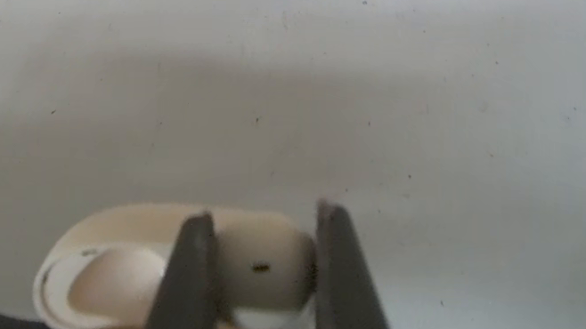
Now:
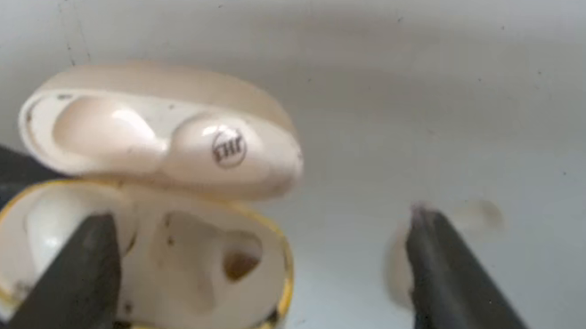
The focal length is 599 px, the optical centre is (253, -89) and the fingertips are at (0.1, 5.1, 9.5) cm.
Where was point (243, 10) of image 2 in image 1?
[80, 116]
